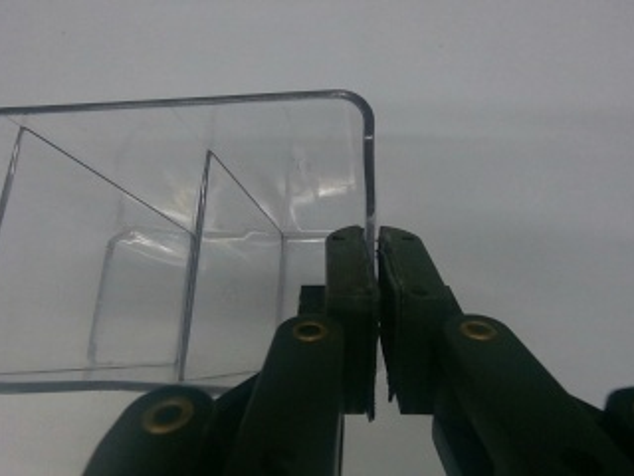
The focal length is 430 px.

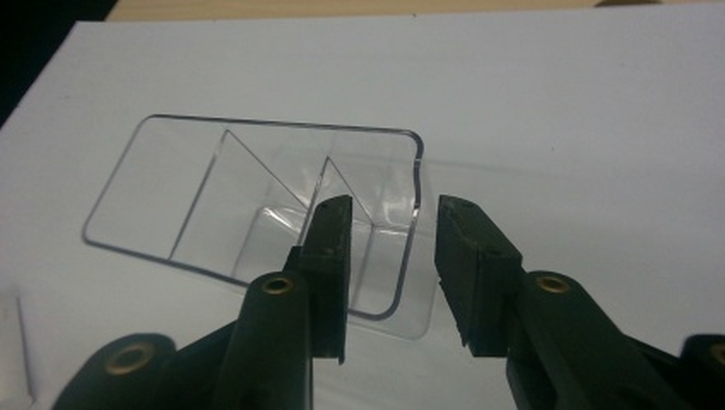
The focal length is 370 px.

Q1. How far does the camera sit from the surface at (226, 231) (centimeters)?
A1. Looks like 25.8cm.

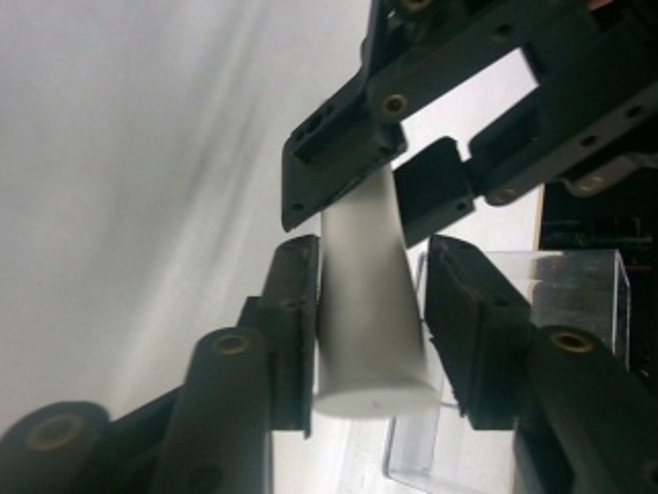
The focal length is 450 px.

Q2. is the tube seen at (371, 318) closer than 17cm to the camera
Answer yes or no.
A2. Yes.

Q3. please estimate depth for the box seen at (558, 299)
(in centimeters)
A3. It's about 21.4cm away.

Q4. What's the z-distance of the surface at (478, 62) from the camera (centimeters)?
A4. It's about 8.6cm away.

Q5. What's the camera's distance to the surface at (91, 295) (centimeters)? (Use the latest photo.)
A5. Approximately 11.8cm.

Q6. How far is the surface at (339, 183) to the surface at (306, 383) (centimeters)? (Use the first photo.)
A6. It comes to 12.9cm.

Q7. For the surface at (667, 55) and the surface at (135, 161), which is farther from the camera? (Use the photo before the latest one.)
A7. The surface at (135, 161) lies farther out.

